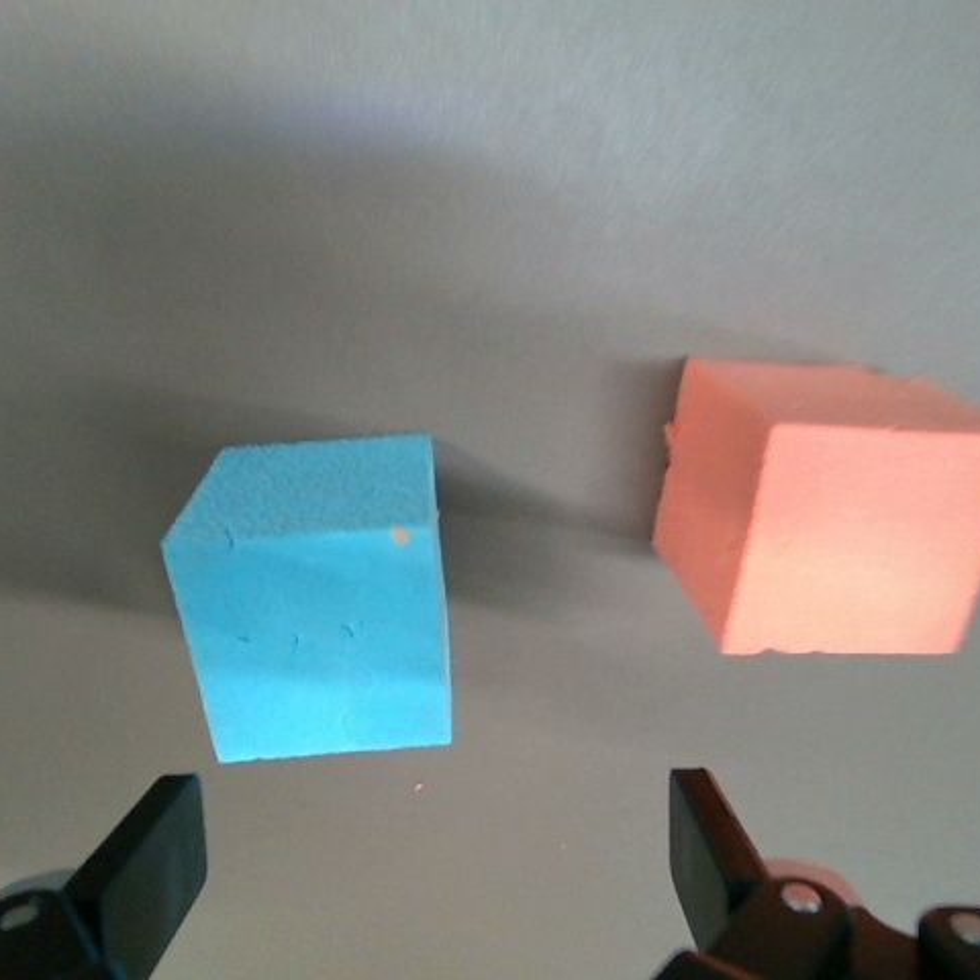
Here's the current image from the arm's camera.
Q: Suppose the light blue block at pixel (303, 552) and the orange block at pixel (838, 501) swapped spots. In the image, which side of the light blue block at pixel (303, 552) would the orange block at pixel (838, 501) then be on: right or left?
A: Left
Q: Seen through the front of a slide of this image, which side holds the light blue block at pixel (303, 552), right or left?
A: Left
